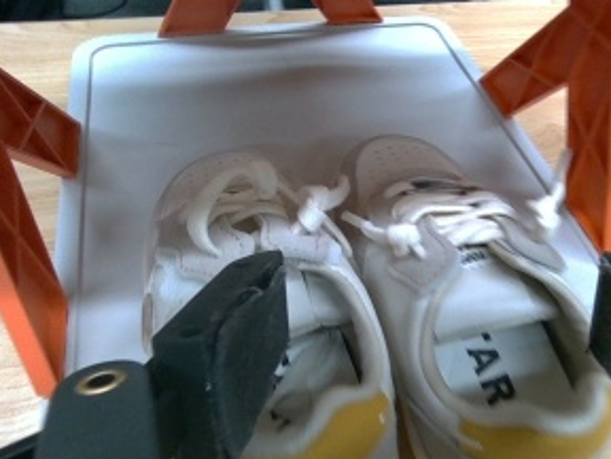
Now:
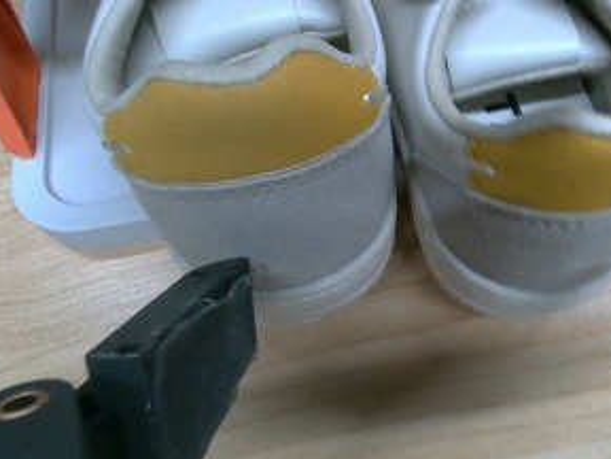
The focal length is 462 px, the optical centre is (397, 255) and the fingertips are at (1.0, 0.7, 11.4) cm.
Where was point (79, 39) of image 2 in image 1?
[105, 275]
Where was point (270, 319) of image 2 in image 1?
out of view
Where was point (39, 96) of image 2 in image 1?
[67, 335]
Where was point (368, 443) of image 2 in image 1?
out of view
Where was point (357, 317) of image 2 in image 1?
out of view
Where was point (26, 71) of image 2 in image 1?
[57, 312]
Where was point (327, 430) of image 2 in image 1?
out of view
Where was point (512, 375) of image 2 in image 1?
out of view
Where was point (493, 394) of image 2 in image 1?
out of view
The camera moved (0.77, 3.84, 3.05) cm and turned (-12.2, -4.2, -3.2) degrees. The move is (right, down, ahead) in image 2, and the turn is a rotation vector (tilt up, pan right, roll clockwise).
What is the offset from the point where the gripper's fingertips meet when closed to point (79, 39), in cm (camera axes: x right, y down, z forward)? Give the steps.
Same point in image 1: (105, 275)
Lens distortion: small
With the camera's turn undone = (105, 275) rotated by (12.2, 4.2, 3.2) degrees = (148, 162)
Disparity in y = 162 - 39 = 123 px
Pixels from centre = 162 - 255 = -93 px
Depth = (focal length × move down - pixels from centre × move ahead) / disparity = (462 × 3.84 - (-93) × 3.05) / 123 = (1774.08 - (-283.65)) / 123 = 2057.73 / 123 = 16.7 cm
Right of the camera = (x - centre x) × depth / focal length = (79 - 397) × 16.7 / 462 = -11.5 cm
Down from the camera = (y - centre y) × depth / focal length = (39 - 255) × 16.7 / 462 = -7.8 cm
From the fingertips = (right, down, depth) - fingertips = (-11.5, -7.8, 16.7) - (1.0, 0.7, 11.4) = (-12.5, -8.5, 5.3) cm
Between the fingers? no
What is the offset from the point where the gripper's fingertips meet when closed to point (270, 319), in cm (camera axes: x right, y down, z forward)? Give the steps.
Same point in image 1: out of view, so can't triangulate
Depth ≈ 10.7 cm
Right of the camera = (x - centre x) × depth / focal length = (270 - 397) × 10.7 / 462 = -2.9 cm
Down from the camera = (y - centre y) × depth / focal length = (319 - 255) × 10.7 / 462 = 1.5 cm
From the fingertips = (right, down, depth) - fingertips = (-2.9, 1.5, 10.7) - (1.0, 0.7, 11.4) = (-3.9, 0.8, -0.7) cm
Between the fingers? maybe
